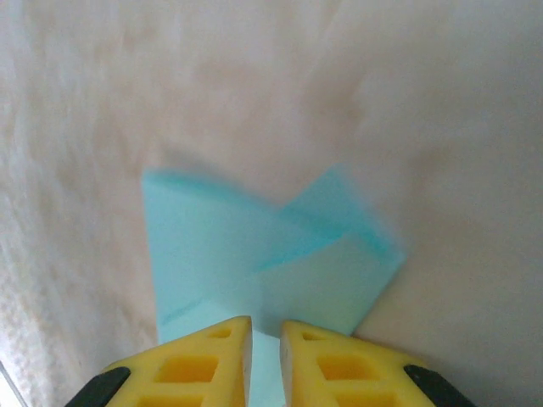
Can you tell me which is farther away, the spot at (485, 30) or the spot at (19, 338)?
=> spot at (19, 338)
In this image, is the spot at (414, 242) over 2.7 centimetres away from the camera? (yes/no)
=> Yes
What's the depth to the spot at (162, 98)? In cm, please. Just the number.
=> 10.4
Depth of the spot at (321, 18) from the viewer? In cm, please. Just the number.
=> 6.6
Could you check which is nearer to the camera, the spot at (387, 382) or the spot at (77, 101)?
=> spot at (387, 382)
